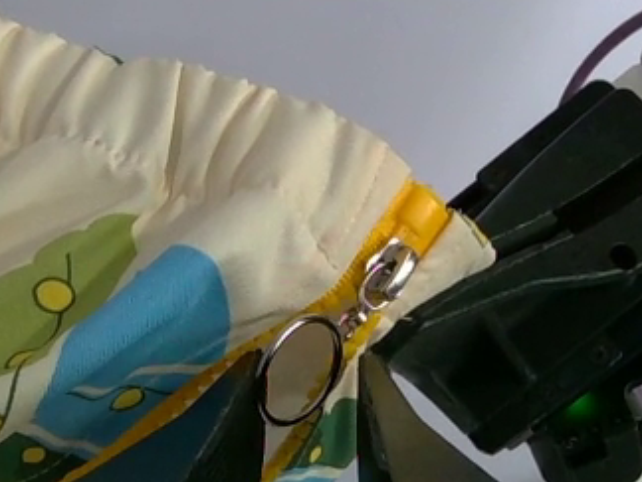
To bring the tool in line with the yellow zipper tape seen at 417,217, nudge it right.
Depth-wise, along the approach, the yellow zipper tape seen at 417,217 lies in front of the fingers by 2.7 cm.
